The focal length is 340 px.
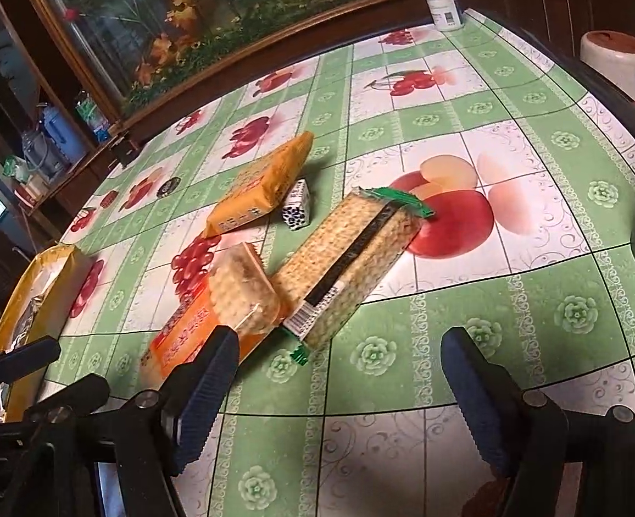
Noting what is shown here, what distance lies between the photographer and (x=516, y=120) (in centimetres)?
21.2

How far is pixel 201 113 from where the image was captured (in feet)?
1.91

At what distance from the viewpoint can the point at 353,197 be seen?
201 mm

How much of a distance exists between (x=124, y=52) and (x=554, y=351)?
1.68m

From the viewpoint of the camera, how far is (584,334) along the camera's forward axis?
0.11 meters

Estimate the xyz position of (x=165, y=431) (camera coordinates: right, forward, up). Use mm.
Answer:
(-37, 69, -42)

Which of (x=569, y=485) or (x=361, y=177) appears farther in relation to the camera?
(x=361, y=177)

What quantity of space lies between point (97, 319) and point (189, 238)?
136 millimetres

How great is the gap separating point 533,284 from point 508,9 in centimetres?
126.8

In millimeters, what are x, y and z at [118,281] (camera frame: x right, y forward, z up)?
(-213, 316, -26)

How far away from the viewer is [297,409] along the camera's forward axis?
153 mm

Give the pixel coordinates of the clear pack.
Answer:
(356,267)

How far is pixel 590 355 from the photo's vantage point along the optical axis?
4.11 inches

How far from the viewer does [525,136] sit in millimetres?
198

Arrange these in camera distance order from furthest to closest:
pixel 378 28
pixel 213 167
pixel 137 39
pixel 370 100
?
pixel 137 39, pixel 378 28, pixel 213 167, pixel 370 100

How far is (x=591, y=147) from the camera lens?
0.16 meters

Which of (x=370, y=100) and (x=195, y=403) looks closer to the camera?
(x=195, y=403)

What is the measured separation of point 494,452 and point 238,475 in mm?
129
